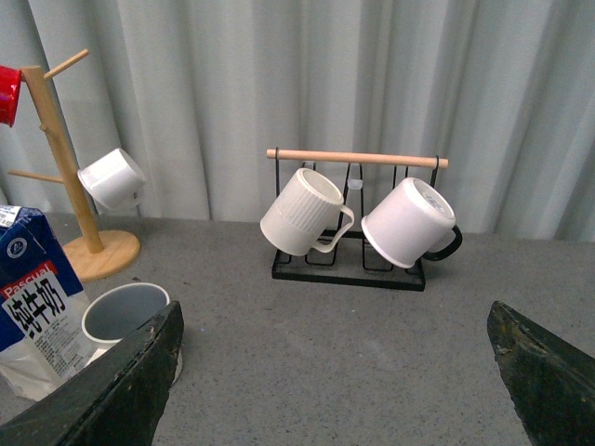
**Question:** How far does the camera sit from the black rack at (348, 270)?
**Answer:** 56.7 centimeters.

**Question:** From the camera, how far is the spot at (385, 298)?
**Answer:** 51.8 centimeters.

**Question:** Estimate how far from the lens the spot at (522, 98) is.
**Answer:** 54.8 centimeters.

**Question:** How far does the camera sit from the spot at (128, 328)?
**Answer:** 40.4 centimeters.

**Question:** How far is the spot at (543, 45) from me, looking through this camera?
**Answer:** 52.0 centimeters.

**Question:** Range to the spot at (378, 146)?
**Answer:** 65.2 centimeters.

